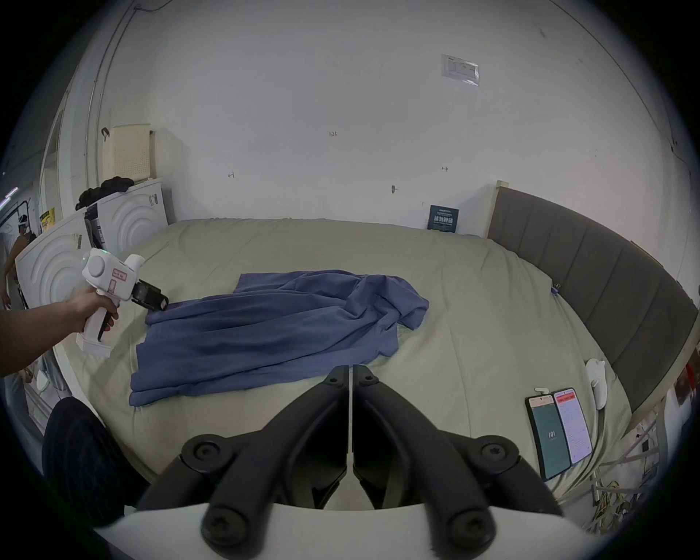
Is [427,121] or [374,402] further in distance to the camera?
[427,121]

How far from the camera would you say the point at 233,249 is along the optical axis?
0.67 metres

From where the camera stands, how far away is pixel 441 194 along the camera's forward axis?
102.1 cm

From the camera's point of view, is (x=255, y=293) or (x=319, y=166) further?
(x=319, y=166)

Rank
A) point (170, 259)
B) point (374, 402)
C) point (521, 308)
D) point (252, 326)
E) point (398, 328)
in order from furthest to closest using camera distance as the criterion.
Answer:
point (170, 259) > point (521, 308) > point (398, 328) > point (252, 326) > point (374, 402)

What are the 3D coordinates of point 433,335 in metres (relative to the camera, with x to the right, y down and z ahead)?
(0.163, 0.109, 0.377)

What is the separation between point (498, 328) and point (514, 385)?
150 mm

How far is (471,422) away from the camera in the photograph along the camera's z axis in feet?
0.73

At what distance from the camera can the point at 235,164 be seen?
101.3cm

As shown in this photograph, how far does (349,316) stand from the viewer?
35.8 cm

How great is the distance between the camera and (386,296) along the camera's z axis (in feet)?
1.29

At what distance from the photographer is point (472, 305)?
17.84 inches

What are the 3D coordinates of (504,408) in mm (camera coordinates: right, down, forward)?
(251, 210, 232)

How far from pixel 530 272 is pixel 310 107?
127.0cm

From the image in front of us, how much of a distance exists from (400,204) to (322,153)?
51.2 centimetres

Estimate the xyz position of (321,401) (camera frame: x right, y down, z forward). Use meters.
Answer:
(-0.012, 0.049, 0.074)

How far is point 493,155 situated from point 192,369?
1489 millimetres

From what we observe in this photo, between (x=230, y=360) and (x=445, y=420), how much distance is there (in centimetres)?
34.7

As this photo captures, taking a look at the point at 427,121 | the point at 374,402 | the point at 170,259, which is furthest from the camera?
the point at 427,121

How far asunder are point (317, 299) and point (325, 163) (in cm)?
88.6

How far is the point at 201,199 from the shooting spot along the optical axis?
113.4cm

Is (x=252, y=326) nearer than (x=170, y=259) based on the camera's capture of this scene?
Yes

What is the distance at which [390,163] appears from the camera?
97.0 cm
